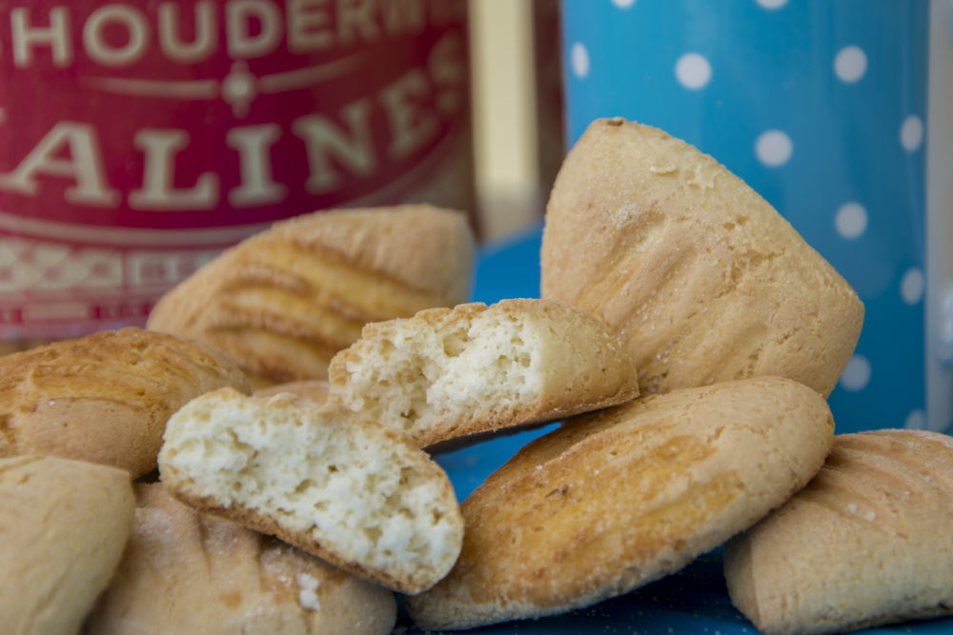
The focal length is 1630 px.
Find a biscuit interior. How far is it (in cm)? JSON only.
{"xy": [316, 484], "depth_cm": 24.5}
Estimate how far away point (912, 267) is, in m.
0.303
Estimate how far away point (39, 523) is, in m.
0.233
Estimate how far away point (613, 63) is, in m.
0.311
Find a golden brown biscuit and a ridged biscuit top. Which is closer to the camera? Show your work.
Golden brown biscuit: at (319, 285), depth ≈ 33.1 cm
Ridged biscuit top: at (692, 265), depth ≈ 27.2 cm
Depths: 27.2 < 33.1
Answer: ridged biscuit top
